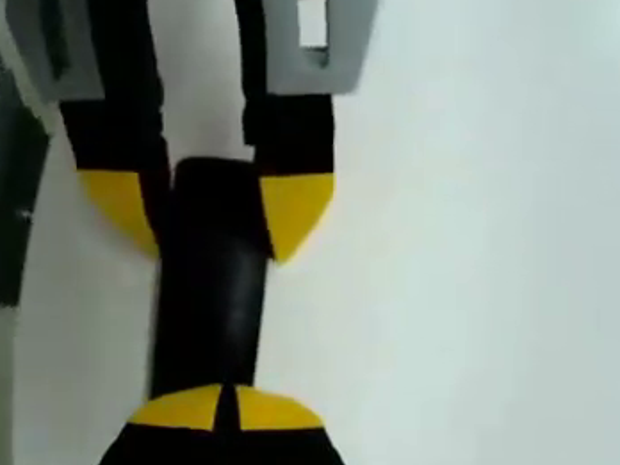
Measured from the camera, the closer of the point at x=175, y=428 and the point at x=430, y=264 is the point at x=175, y=428.
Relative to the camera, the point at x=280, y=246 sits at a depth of 5.1 inches.
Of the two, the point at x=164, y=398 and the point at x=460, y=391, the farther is the point at x=460, y=391.
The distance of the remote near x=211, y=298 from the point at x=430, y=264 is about 3.5 inches.
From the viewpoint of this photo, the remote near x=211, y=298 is 5.1 inches away.
